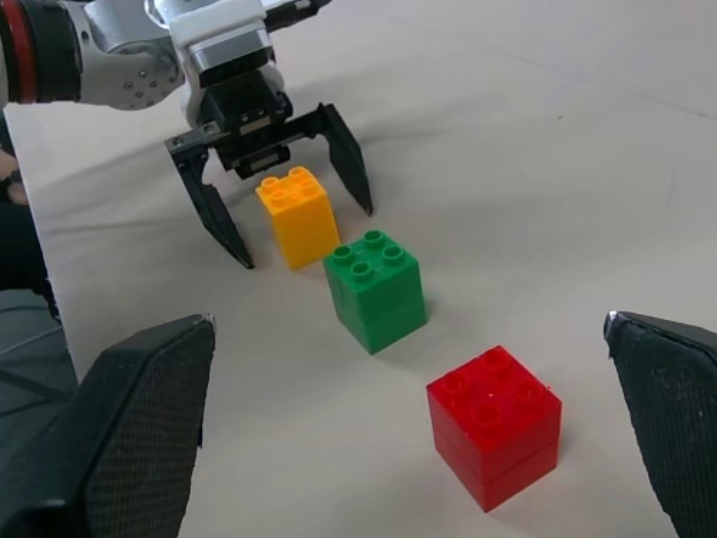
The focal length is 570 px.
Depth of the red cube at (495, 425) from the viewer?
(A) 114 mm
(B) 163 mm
B
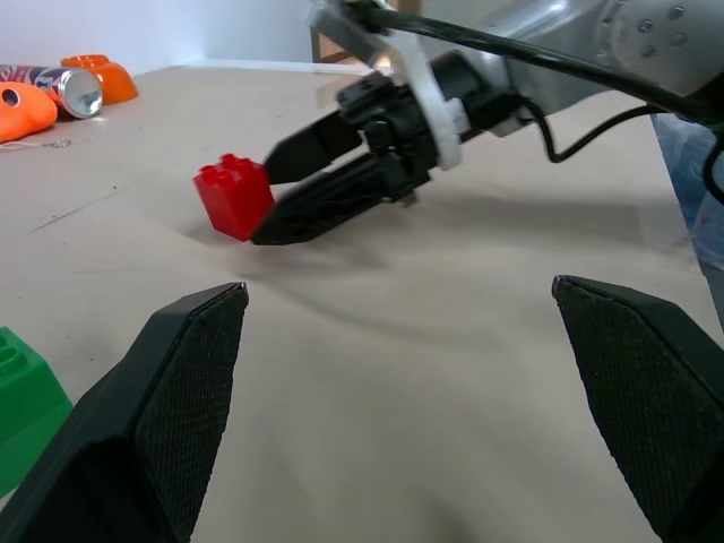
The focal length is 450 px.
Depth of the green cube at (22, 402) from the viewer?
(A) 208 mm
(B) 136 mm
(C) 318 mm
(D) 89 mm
B
